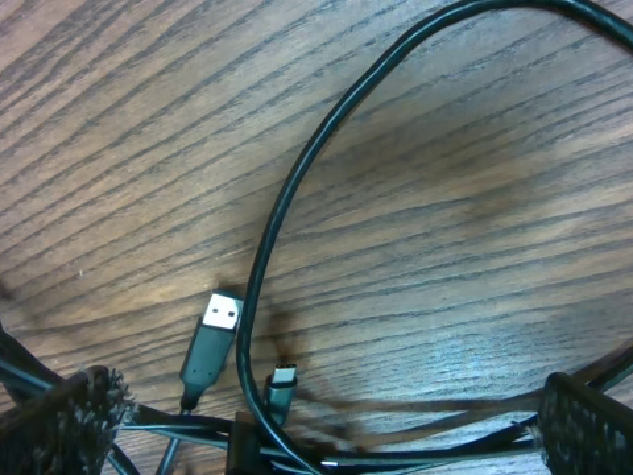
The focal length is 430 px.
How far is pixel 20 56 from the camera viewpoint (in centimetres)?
15.7

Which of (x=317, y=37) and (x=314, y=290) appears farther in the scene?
(x=314, y=290)

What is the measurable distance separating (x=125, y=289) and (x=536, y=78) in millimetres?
164

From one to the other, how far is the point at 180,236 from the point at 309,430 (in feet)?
0.30

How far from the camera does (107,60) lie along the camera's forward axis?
0.15m

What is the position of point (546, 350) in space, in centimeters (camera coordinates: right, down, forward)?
(7.9, 3.9, 14.3)

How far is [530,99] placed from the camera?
12.3 cm

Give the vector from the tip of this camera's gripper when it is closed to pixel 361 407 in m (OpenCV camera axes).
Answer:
(0.014, 0.031, 0.070)

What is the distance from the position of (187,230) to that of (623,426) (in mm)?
139

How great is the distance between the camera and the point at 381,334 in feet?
0.51

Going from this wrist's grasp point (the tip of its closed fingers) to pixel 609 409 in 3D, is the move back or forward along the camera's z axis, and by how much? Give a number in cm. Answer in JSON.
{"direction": "back", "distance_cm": 2.3}

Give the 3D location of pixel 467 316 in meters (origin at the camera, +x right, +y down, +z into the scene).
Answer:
(0.052, 0.027, 0.146)

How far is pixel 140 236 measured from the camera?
0.17 m

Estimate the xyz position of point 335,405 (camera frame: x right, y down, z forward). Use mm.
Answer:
(8, 66, 168)

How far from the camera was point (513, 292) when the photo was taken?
0.460ft

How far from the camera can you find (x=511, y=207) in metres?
0.13

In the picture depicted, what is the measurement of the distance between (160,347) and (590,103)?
6.95 inches

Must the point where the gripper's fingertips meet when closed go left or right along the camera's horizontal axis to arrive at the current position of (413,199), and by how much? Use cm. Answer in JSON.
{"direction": "right", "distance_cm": 2.8}

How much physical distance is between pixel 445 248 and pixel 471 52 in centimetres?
6.1

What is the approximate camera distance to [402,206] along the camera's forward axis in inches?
5.54

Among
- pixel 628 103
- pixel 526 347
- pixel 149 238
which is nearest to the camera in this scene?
pixel 628 103

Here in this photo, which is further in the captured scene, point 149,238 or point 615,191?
point 149,238

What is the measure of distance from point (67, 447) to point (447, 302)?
11.4cm

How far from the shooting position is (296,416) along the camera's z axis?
0.17 m

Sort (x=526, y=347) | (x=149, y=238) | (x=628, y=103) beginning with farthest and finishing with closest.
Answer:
(x=149, y=238) → (x=526, y=347) → (x=628, y=103)

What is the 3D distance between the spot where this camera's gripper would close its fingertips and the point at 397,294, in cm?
6.1
